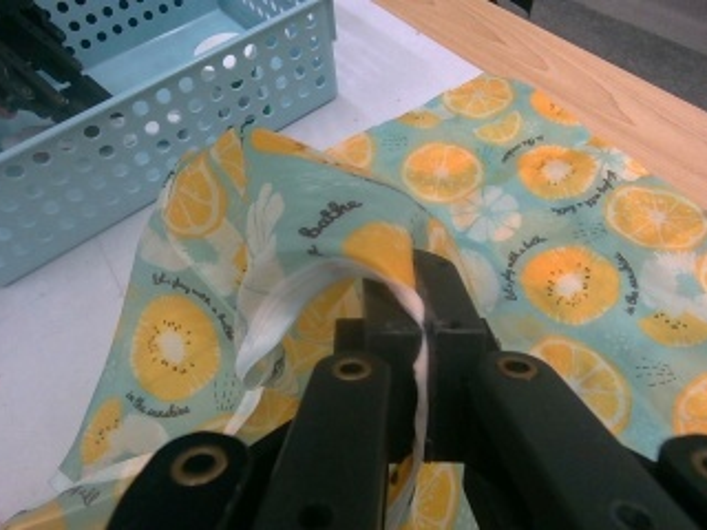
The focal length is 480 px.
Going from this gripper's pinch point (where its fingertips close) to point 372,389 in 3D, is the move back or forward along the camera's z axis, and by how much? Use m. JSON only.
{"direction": "back", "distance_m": 0.045}

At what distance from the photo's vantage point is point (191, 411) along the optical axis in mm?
218

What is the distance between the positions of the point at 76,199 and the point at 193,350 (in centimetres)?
14.0

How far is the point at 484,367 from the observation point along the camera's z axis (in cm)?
7.2

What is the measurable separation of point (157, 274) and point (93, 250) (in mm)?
123

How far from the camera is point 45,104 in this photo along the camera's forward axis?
1.032 ft

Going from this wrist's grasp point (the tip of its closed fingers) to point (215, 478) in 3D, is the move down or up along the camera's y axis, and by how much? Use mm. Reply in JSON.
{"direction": "down", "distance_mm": 18}

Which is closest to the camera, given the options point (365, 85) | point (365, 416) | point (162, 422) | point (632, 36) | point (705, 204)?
point (365, 416)

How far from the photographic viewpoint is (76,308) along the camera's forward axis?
291 millimetres

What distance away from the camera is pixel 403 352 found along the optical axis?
80 mm

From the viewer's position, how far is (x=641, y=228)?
263mm

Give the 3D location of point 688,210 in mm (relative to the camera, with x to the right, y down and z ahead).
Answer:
(187, -30, 263)

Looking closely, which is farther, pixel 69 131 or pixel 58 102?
pixel 58 102

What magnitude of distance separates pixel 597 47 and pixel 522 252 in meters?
1.38

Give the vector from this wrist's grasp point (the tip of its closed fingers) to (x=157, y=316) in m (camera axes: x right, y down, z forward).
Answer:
(-0.102, 0.018, 0.113)

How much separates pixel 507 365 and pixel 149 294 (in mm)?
193

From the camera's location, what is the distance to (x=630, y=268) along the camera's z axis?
252 millimetres

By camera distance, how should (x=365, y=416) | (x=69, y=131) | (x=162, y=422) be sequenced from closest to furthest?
(x=365, y=416)
(x=162, y=422)
(x=69, y=131)

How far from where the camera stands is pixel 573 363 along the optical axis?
9.09 inches

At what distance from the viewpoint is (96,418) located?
0.23m

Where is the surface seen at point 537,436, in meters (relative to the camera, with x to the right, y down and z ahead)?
(0.022, 0.021, 0.058)

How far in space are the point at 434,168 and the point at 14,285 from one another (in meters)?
0.28

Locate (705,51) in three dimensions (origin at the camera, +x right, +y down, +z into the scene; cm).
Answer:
(95.4, -57.8, 127.4)

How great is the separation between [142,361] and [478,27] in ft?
1.28

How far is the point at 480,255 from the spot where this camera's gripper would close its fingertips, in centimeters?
17.2

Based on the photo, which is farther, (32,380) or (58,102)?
(58,102)

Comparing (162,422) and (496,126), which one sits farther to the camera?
(496,126)
